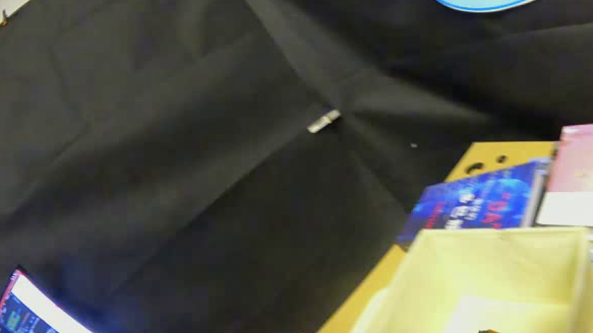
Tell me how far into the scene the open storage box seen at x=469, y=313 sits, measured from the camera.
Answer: About 362 millimetres.
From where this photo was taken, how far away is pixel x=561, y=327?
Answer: About 247 millimetres.
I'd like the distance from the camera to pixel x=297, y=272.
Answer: About 967 millimetres.
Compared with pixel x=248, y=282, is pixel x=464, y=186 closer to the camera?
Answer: Yep.
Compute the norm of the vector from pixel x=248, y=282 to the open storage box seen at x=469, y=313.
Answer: About 691 millimetres.
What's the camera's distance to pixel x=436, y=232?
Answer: About 348 millimetres.
